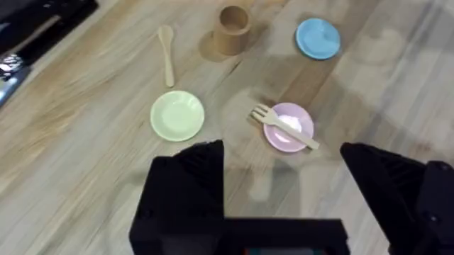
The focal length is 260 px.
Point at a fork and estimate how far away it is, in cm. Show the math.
Position in the image: (264, 113)
Edge pixels: (254, 108), (318, 143)
Span in pixels = √((318 − 254)² + (143 − 108)²) = 73 px
Actual span ≈ 11.1 cm
Depth = focal length × actual span / span in pixels = 260 × 11.1 / 73 = 39.5 cm
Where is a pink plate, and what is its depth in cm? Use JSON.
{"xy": [294, 115], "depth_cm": 40.9}
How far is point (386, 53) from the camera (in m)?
0.468
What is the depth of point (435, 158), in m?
0.426
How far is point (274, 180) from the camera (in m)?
0.388
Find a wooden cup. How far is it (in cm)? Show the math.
Position in the image: (232, 28)
Edge pixels: (214, 26), (249, 34)
Span in pixels = √((249 − 214)² + (34 − 26)²) = 36 px
Actual span ≈ 5.3 cm
Depth = focal length × actual span / span in pixels = 260 × 5.3 / 36 = 38.3 cm
